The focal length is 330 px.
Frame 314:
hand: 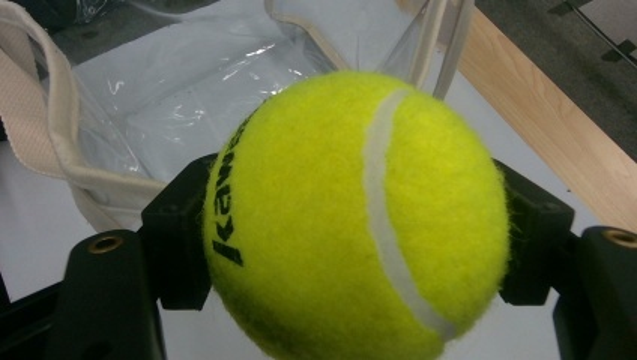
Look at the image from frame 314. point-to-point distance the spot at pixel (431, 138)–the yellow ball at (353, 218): 23 mm.
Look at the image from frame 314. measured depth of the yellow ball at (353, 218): 56 mm.
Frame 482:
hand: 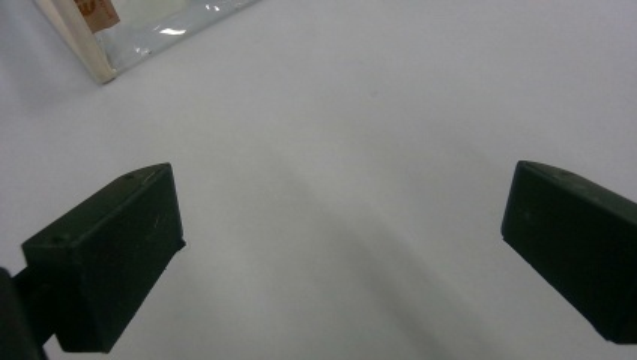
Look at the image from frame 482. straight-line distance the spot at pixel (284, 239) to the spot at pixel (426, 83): 119 mm.
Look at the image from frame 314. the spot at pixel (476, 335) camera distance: 281 mm.
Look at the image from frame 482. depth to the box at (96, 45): 179 mm.
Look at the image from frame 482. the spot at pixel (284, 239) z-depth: 148 mm.
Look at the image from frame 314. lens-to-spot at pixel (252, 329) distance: 66 mm.
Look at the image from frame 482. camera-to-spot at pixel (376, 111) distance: 179 mm.
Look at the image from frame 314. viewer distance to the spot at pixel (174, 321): 284 mm.
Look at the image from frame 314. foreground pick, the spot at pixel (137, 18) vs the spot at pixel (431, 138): The spot at pixel (431, 138).
